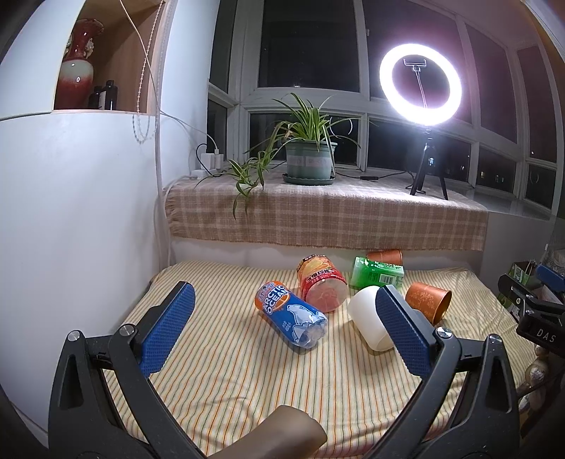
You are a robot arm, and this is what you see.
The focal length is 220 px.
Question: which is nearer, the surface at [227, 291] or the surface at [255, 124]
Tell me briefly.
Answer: It's the surface at [227, 291].

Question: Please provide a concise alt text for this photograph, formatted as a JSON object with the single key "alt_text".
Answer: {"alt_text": "Several cups and can-shaped containers lying on a striped cloth between black gripper fingers, with a potted plant and a lit ring light on the windowsill behind."}

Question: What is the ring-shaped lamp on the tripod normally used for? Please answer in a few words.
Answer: Lighting for photographs or videos

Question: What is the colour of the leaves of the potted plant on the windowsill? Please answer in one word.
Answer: Green

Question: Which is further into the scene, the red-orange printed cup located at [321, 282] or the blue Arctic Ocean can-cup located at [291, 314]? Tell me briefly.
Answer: The red-orange printed cup.

